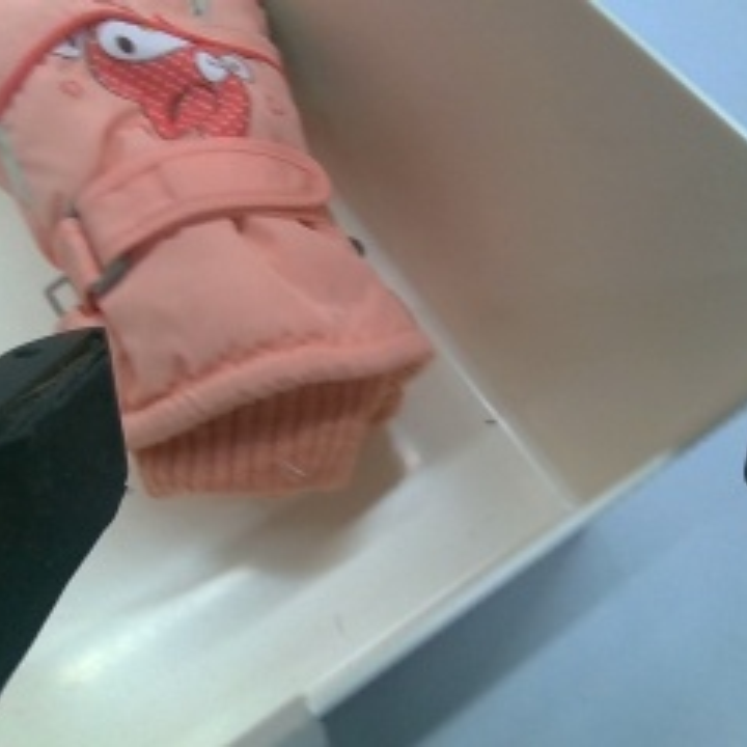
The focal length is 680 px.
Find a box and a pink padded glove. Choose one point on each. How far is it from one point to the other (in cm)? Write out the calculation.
Box: at (605, 247), depth ≈ 17.6 cm
Pink padded glove: at (122, 101), depth ≈ 17.3 cm
Gap across the image ≈ 13.0 cm
Depth gap = 17.6 − 17.3 = 0.3 cm
Distance = √(gap across the image² + depth gap²) = √(13.0² + 0.3²) = 13.0 cm
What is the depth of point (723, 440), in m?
0.240
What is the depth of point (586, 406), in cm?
20.8
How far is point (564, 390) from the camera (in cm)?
21.3
